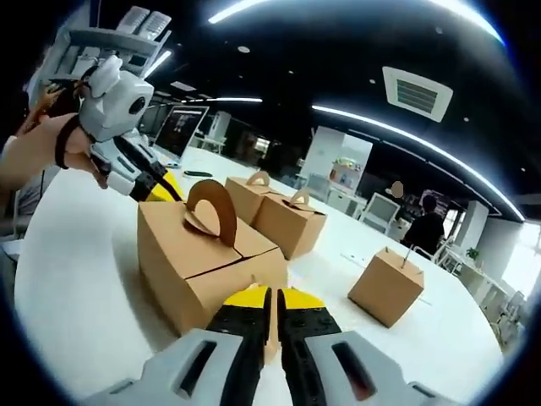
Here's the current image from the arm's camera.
Between the point at column 170, row 293 and the point at column 191, row 213, the object deeper in the scene is the point at column 191, row 213.
The range from the camera to the point at column 356, row 134 is 12.8 ft.
From the look of it, the point at column 356, row 280 is 1.0 ft from the camera.
The camera is separated from the point at column 364, row 97 by 7.9 ft.
In this image, the depth of the point at column 404, row 105 is roughly 5.9 ft.
The distance between the lens and the point at column 174, row 75 is 11.0 ft.
The point at column 356, row 280 and the point at column 191, row 213 are 1.0 ft apart.
